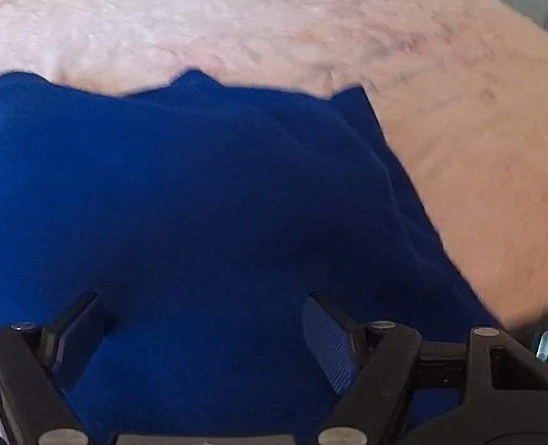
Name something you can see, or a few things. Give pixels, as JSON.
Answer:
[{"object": "deep blue garment", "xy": [183, 197]}]

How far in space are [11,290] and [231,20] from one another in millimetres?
356

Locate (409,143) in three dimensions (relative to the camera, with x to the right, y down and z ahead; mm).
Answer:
(92, -52, 310)

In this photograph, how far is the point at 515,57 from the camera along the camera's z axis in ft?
1.358

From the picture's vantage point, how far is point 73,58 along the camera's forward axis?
14.43 inches

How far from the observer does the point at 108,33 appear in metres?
0.402

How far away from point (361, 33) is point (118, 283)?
1.176ft

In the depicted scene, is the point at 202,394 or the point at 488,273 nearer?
the point at 202,394

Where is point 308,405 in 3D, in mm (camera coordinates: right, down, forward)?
(12, 57, 141)

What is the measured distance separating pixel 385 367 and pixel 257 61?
1.079ft

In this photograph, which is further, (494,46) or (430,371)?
(494,46)

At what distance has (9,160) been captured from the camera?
199mm

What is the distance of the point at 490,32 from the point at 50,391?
523 mm

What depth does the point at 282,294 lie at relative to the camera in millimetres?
161

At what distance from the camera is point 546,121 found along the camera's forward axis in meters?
0.344

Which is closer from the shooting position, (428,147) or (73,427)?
(73,427)

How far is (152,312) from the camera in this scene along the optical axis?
148 mm

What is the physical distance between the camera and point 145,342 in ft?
0.465
